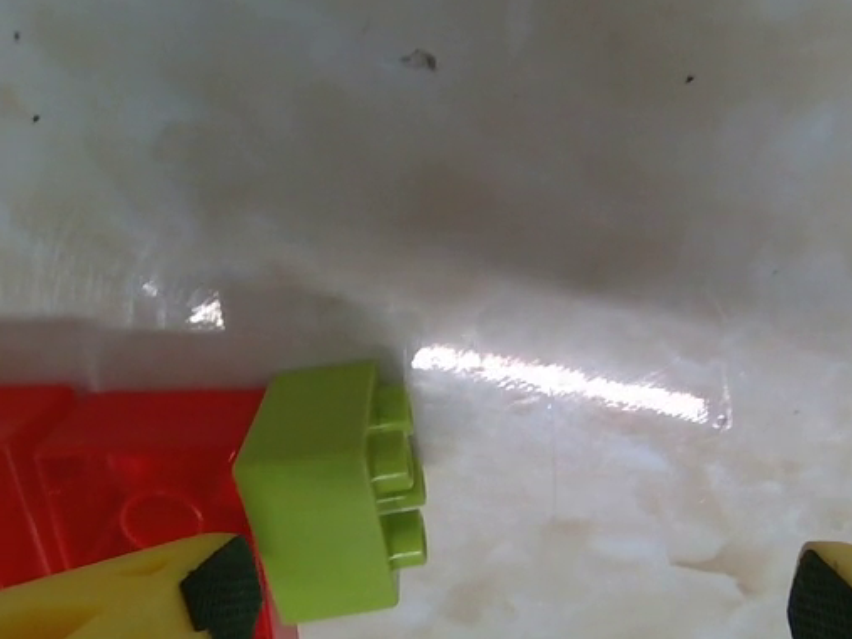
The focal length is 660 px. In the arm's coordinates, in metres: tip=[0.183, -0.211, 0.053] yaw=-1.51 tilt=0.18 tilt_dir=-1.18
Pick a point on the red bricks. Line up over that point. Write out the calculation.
Red bricks: pixel (108, 475)
Where the gripper would land: (485, 417)
Error right in the picture ≈ -0.062 m
Error up in the picture ≈ 0.006 m (as if seen from straight overhead; perspective puts the point's pixel below the landing spot)
Picture right, in the arm's axes = (cos(yaw), sin(yaw)) = (cos(-1.51), sin(-1.51)) = (0.061, -0.998)
Picture up, in the arm's axes = (-sin(yaw), cos(yaw)) = (0.998, 0.061)
Move = error right · picture right + error up · picture up = -0.062 · (0.061, -0.998) + 0.006 · (0.998, 0.061) = (0.002, 0.062) m
Target = tip + move = (0.183, -0.211) + (0.002, 0.062) = (0.185, -0.149) m
Distance to move = √(0.002² + 0.062²) = 0.062 m
Already lined up (within 0.02 m)? 0.062 ≥ 0.02, so no
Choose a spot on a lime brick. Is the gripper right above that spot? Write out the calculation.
Lime brick: pixel (326, 491)
Where the gripper would land: (485, 417)
Error right in the picture ≈ -0.027 m
Error up in the picture ≈ 0.007 m (as if seen from straight overhead; perspective puts the point's pixel below the landing spot)
Picture right, in the arm's axes = (cos(yaw), sin(yaw)) = (cos(-1.51), sin(-1.51)) = (0.061, -0.998)
Picture up, in the arm's axes = (-sin(yaw), cos(yaw)) = (0.998, 0.061)
Move = error right · picture right + error up · picture up = -0.027 · (0.061, -0.998) + 0.007 · (0.998, 0.061) = (0.005, 0.027) m
Target = tip + move = (0.183, -0.211) + (0.005, 0.027) = (0.188, -0.184) m
Distance to move = √(0.005² + 0.027²) = 0.027 m
Lined up (within 0.02 m)? 0.027 ≥ 0.02, so no
